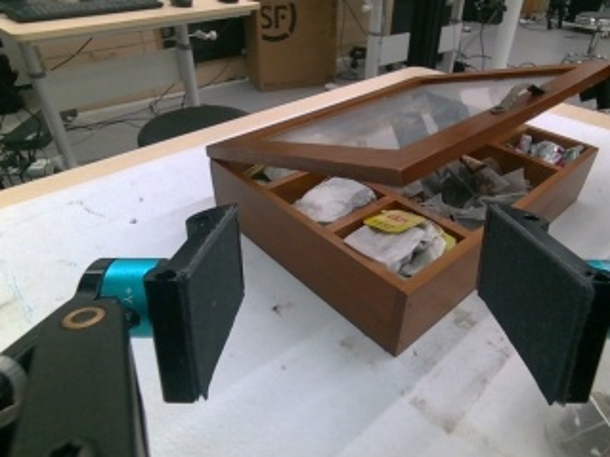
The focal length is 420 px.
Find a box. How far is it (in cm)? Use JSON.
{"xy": [293, 25], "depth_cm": 252.8}
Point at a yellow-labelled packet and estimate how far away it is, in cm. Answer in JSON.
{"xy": [391, 222], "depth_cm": 24.9}
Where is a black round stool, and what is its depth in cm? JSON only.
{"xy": [186, 119], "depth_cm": 110.3}
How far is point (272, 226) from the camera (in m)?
0.280
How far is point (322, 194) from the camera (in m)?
0.274
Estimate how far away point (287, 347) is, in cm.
23.8
